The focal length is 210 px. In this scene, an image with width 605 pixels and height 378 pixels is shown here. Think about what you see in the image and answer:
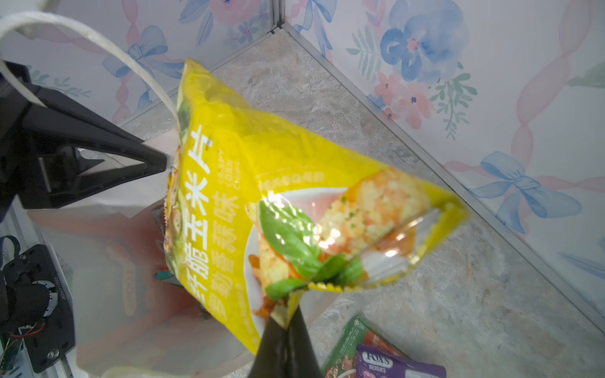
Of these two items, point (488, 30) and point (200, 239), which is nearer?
point (200, 239)

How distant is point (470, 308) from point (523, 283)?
11.7 centimetres

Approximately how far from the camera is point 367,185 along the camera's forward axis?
2.50 inches

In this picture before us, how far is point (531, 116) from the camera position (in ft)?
1.055

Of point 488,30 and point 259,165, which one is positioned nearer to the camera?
point 259,165

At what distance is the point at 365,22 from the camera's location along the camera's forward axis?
442 millimetres

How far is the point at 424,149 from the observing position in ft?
1.621

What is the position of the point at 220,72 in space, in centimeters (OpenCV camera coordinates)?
(-17.1, -28.4, 55.2)

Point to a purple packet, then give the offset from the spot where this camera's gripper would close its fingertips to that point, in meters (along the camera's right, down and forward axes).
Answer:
(393, 363), offset (0.165, 0.199, 0.231)

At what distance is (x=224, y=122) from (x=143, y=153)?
120 millimetres

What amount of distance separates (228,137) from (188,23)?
58.8 centimetres

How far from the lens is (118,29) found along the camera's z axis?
0.427 metres

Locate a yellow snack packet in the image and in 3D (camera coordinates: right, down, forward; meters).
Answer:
[226,209], at (-0.024, 0.008, 0.084)

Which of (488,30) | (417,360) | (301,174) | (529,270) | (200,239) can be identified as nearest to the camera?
(301,174)

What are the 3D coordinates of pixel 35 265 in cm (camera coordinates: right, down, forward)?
(-45.8, 13.0, 38.6)

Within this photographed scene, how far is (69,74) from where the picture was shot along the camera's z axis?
0.427 metres

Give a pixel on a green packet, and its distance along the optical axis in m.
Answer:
(347, 342), 0.354 m

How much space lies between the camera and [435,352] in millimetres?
361

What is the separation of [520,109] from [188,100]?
47.1 cm

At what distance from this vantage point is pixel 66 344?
0.363 m
